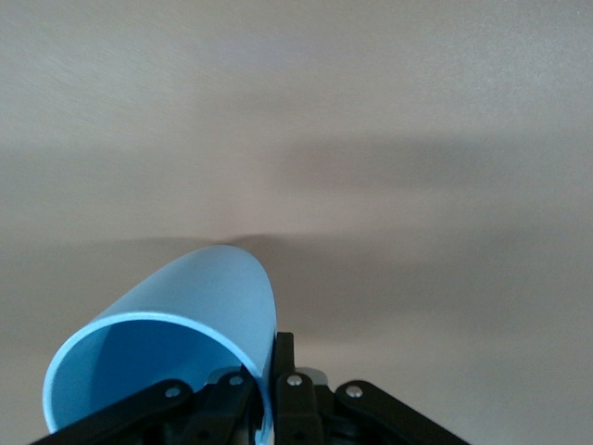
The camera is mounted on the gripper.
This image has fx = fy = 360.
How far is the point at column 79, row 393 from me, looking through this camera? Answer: Roughly 0.135 meters.
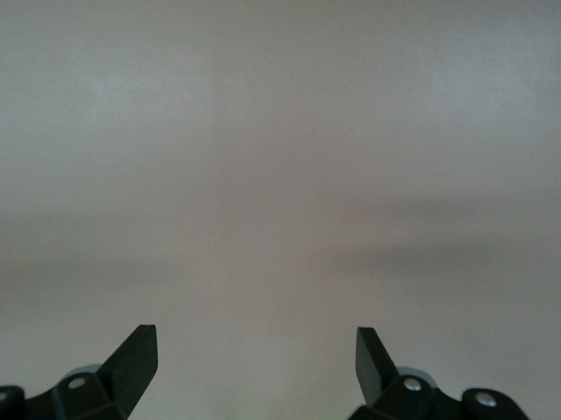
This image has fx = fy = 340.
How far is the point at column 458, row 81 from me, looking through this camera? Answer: Roughly 0.483 meters.
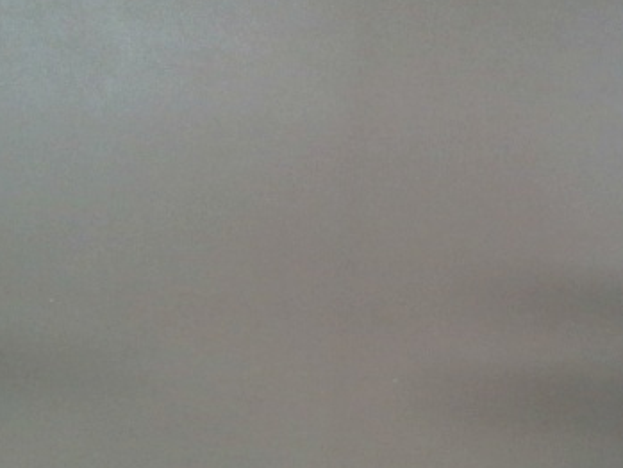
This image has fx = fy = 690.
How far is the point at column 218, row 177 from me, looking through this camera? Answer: Roughly 0.541 meters.
